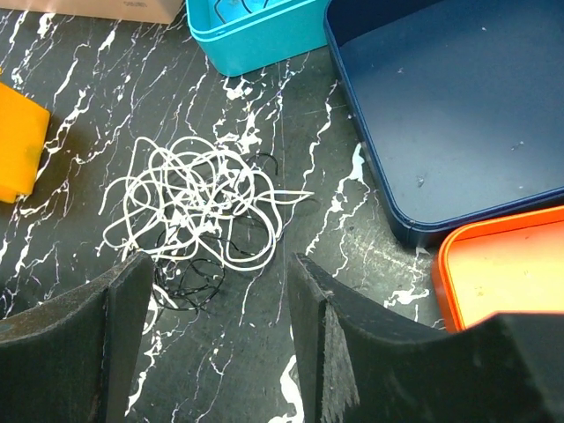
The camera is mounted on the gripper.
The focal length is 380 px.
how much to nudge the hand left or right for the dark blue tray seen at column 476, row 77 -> Right by 18.4 cm
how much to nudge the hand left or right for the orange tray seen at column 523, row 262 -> Right by 18.7 cm
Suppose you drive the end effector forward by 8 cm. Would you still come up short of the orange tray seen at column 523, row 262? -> No
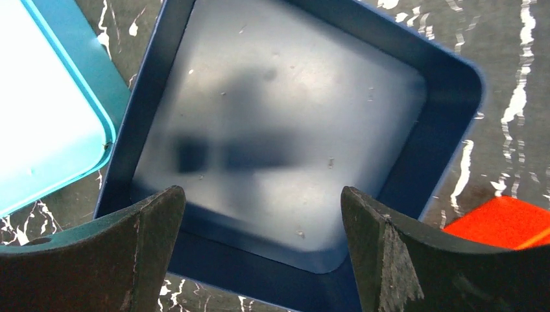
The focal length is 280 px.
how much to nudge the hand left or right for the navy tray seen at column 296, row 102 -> Right by 2.4 cm
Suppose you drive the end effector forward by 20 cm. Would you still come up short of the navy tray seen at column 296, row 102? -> No
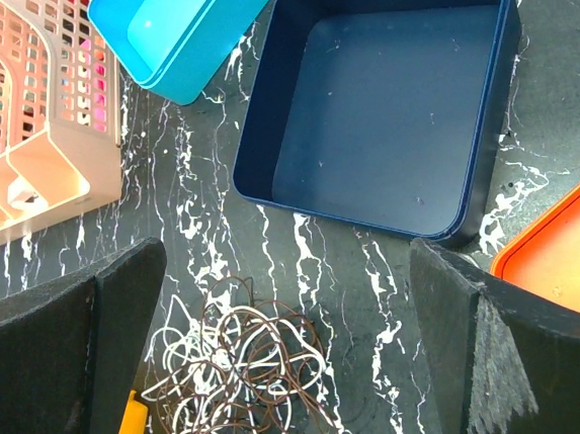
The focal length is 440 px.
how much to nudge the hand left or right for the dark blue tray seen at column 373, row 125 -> Right by 6.5 cm
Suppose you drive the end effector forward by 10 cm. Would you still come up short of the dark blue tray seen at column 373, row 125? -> Yes
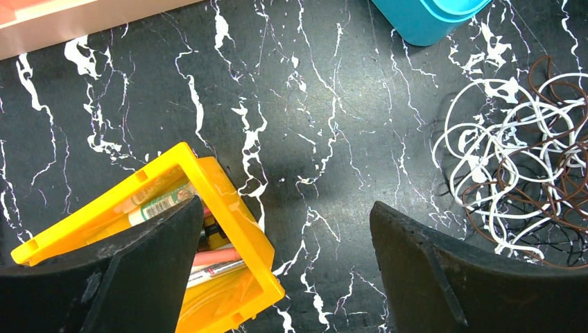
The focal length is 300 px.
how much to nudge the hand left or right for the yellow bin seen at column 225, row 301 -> Left by 4.3 cm
